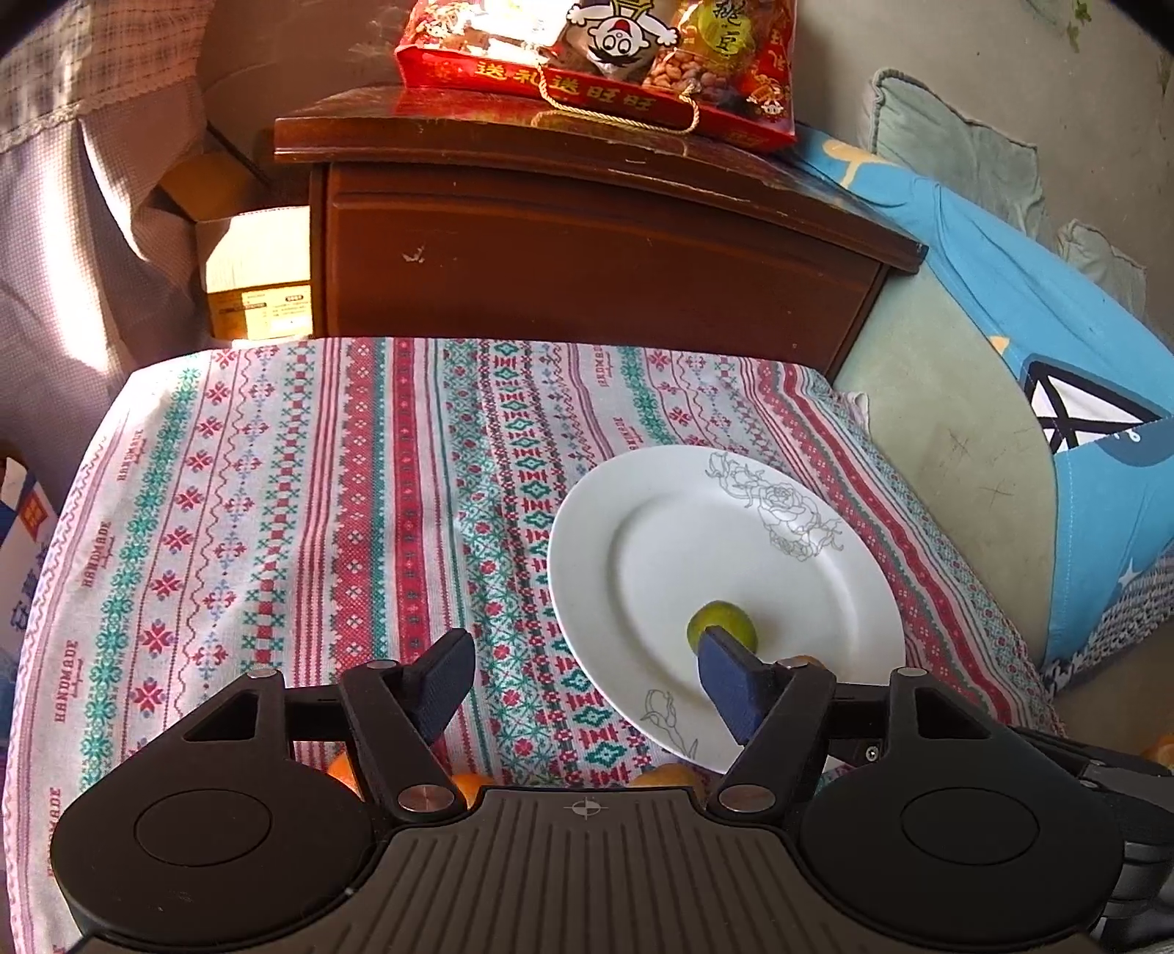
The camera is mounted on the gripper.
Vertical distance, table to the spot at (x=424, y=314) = 23 millimeters.
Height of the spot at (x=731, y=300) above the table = 60 millimeters.
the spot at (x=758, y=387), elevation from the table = 0 millimeters.
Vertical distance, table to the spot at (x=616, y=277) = 63 millimeters.
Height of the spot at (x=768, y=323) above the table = 46 millimeters.
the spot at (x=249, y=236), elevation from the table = 38 millimeters.
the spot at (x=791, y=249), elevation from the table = 115 millimeters.
